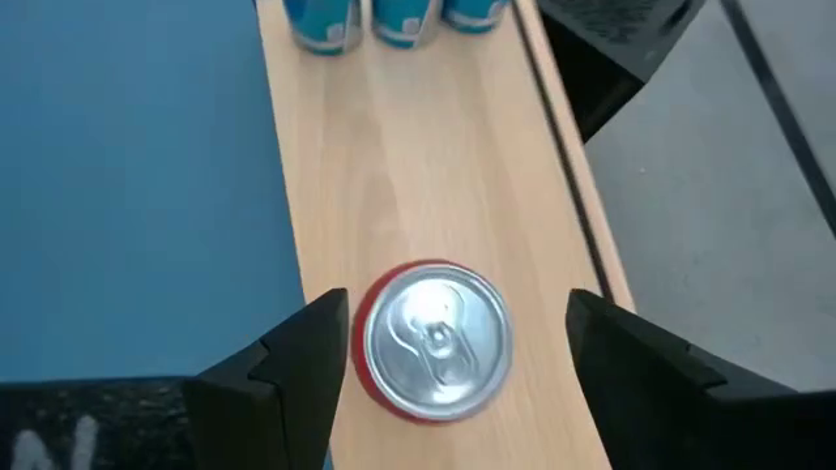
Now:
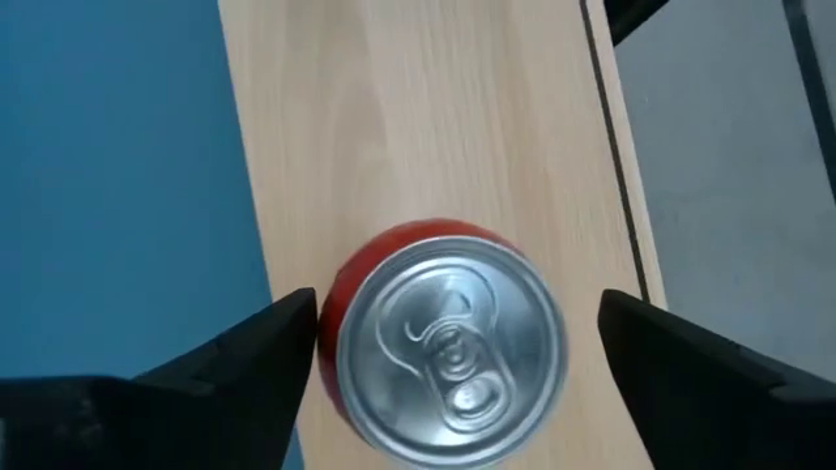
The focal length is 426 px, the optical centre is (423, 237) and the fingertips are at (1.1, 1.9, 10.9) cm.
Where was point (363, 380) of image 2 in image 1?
[382, 359]
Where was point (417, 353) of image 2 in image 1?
[416, 339]
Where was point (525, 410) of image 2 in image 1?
[487, 373]
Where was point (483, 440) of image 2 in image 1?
[462, 398]
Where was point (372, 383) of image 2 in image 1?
[388, 361]
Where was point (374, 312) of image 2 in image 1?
[388, 312]
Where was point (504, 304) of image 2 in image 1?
[470, 309]
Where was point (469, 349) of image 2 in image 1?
[449, 337]
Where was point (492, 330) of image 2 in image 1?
[463, 322]
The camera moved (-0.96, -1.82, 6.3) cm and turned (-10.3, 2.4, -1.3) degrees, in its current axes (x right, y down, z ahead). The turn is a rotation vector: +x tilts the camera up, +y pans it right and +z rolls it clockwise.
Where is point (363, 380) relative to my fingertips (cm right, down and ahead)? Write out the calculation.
In image 1: (382, 359)
Lens distortion: small
Without the rotation = (382, 359) rotated by (10.3, -2.4, 1.3) degrees = (364, 279)
Disparity in y = 279 - 380 = -101 px
Pixels from centre = 279 - 237 = 42 px
Depth = (focal length × move down - pixels from centre × move ahead) / disparity = (426 × (-1.82) - 42 × 6.3) / (-101) = (-775.32 - 264.6) / (-101) = -1039.92 / (-101) = 10.3 cm
Right of the camera = (x - centre x) × depth / focal length = (363 - 423) × 10.3 / 426 = -1.5 cm
Down from the camera = (y - centre y) × depth / focal length = (380 - 237) × 10.3 / 426 = 3.5 cm
Offset = (right, down, depth) - fingertips = (-1.5, 3.5, 10.3) - (1.1, 1.9, 10.9) = (-2.6, 1.6, -0.6) cm
Between the fingers? maybe
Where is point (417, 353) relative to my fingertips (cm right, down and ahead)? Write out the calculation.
In image 1: (416, 339)
Lens distortion: small
Without the rotation = (416, 339) rotated by (10.3, -2.4, 1.3) degrees = (397, 260)
Disparity in y = 260 - 353 = -93 px
Pixels from centre = 260 - 237 = 23 px
Depth = (focal length × move down - pixels from centre × move ahead) / disparity = (426 × (-1.82) - 23 × 6.3) / (-93) = (-775.32 - 144.9) / (-93) = -920.22 / (-93) = 9.9 cm
Right of the camera = (x - centre x) × depth / focal length = (417 - 423) × 9.9 / 426 = -0.1 cm
Down from the camera = (y - centre y) × depth / focal length = (353 - 237) × 9.9 / 426 = 2.7 cm
Offset = (right, down, depth) - fingertips = (-0.1, 2.7, 9.9) - (1.1, 1.9, 10.9) = (-1.2, 0.8, -1.0) cm
Between the fingers? yes
